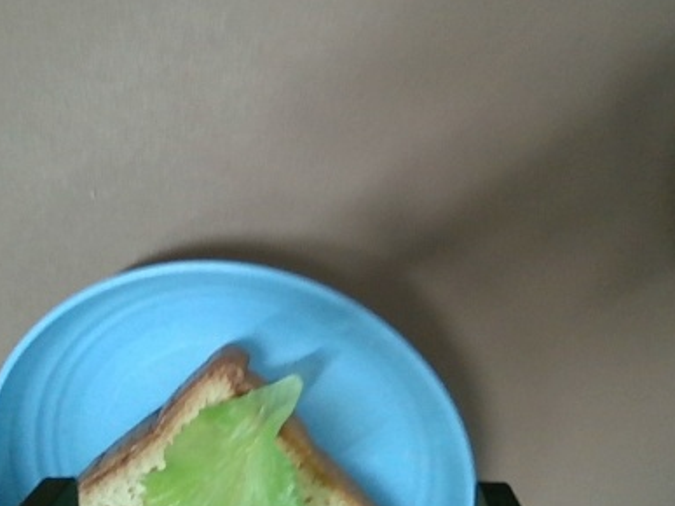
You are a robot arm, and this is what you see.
Hey, can you tell me whether the blue plate at [112, 349] is to the left of the gripper? Return a boolean.
true
If we drive the gripper forward 72 mm, do the fingertips go past the point where they'd be even with the blue plate at [112, 349]? Return a boolean.
false
